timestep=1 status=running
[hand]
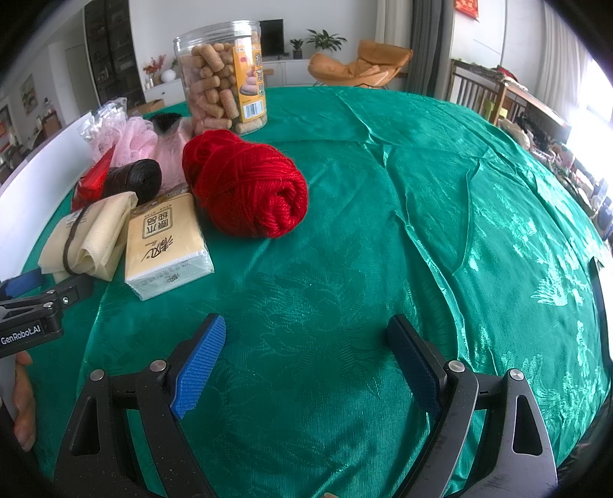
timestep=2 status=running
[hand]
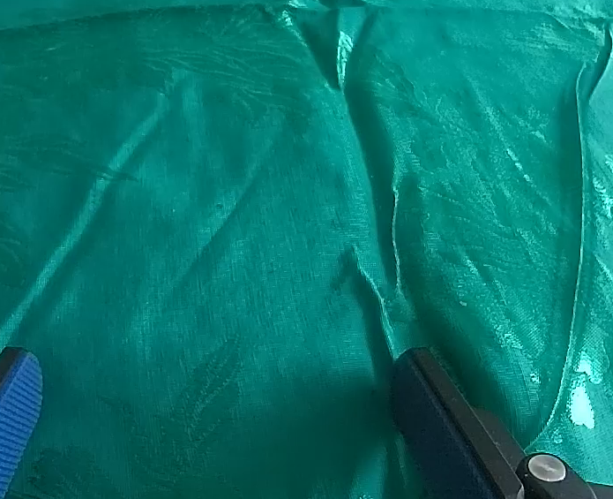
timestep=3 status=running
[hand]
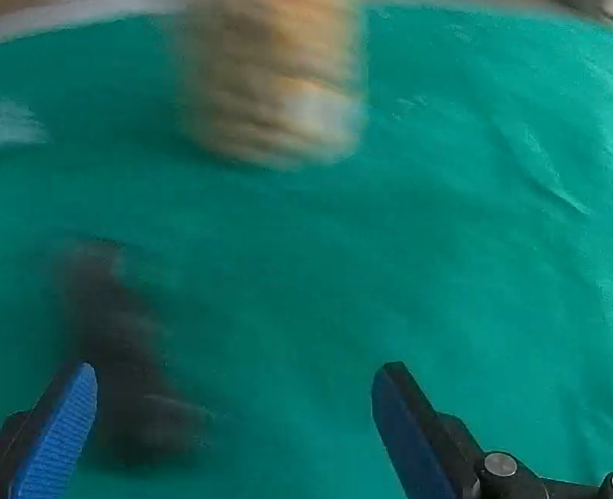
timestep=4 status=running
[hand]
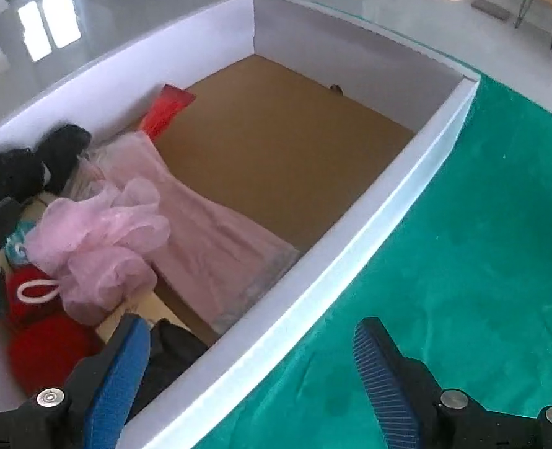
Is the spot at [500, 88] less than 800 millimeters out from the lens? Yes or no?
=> yes
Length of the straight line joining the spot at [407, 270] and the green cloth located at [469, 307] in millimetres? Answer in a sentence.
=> I'd say 62 millimeters.
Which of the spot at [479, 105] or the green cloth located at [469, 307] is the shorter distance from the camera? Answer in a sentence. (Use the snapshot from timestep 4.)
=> The green cloth located at [469, 307] is closer to the camera.
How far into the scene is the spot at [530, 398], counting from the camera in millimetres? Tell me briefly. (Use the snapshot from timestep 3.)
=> 189 millimeters, roughly.
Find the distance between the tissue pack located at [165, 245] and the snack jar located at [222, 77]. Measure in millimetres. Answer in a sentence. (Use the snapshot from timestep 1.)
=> The distance is about 222 millimeters.
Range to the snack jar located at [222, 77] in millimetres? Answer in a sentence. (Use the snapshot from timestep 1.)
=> It's about 211 millimeters away.
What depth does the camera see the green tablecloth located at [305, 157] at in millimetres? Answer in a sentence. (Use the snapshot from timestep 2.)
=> The depth is 167 millimeters.
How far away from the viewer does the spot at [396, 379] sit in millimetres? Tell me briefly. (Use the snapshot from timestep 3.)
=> About 107 millimeters from the camera.
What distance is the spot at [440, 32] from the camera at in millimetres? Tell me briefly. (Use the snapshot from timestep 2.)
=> About 218 millimeters.
